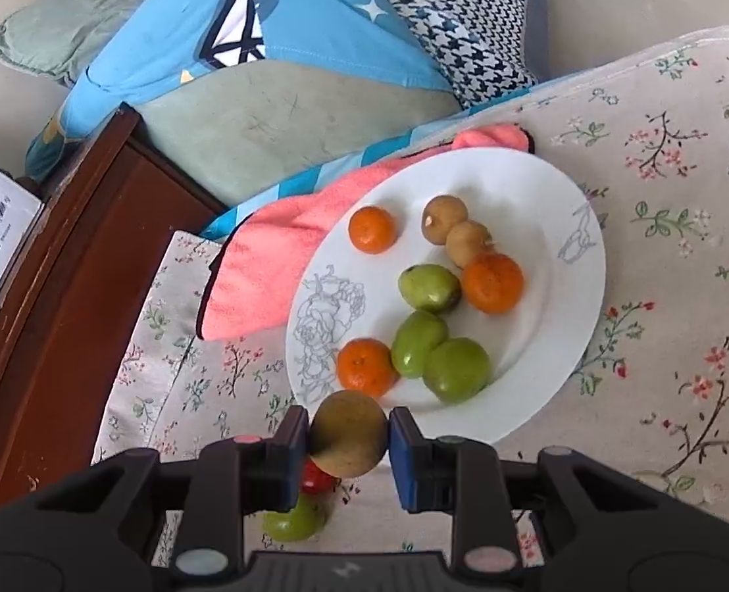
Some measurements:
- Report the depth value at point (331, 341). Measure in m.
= 0.312
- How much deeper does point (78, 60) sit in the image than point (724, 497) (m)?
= 0.476
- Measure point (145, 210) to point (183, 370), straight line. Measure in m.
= 0.192
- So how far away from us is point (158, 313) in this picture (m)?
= 0.469
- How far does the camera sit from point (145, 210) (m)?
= 0.503
